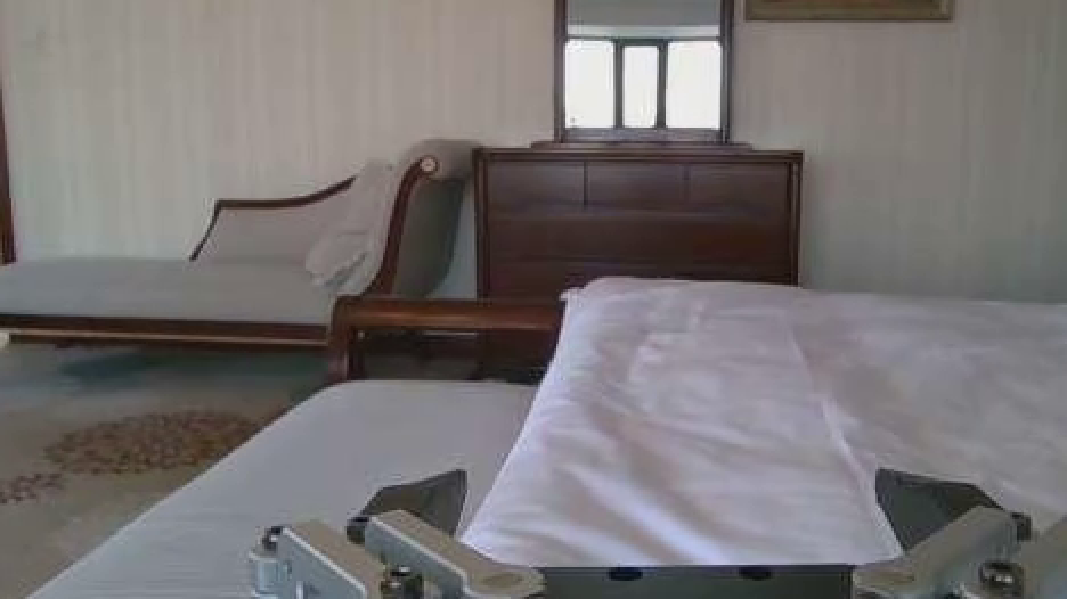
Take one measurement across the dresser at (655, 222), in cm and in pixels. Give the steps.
Physical size ≈ 112.5 cm
Endpoints: (477, 222), (799, 222)
Apparent size = 799 − 477 = 322 px
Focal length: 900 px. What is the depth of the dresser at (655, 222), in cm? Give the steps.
Distance = focal length × physical size / apparent size = 900 × 112.5 / 322 = 314.4 cm
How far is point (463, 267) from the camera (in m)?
3.620
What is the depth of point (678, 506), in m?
0.678
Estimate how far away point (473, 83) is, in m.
3.590
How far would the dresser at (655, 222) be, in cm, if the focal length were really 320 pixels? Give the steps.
Distance = focal length × physical size / apparent size = 320 × 112.5 / 322 = 111.8 cm
